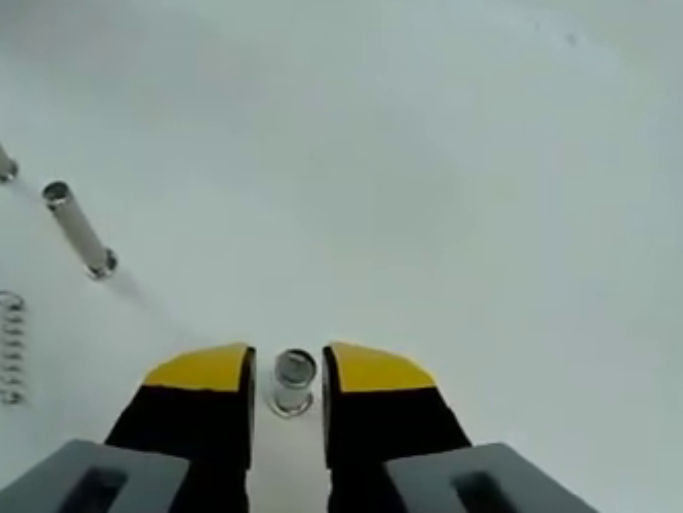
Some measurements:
If you stretched a string from the spot at <388, 111> straight to the spot at <333, 136>, how long would it be? Answer: 4.3 centimetres.
Which one's nearer, the spot at <249, 97> or the spot at <234, 267>? Answer: The spot at <234, 267>.
Between the spot at <9, 356> and the spot at <563, 339>, which is nearer the lens? Answer: The spot at <9, 356>.
Determine whether the spot at <333, 136> is positioned at a distance of less than 53 centimetres from the camera. (Y/N) Answer: Y.
From where the camera sits, does the spot at <388, 111> lie nearer than the spot at <292, 509>? (Y/N) Answer: N.
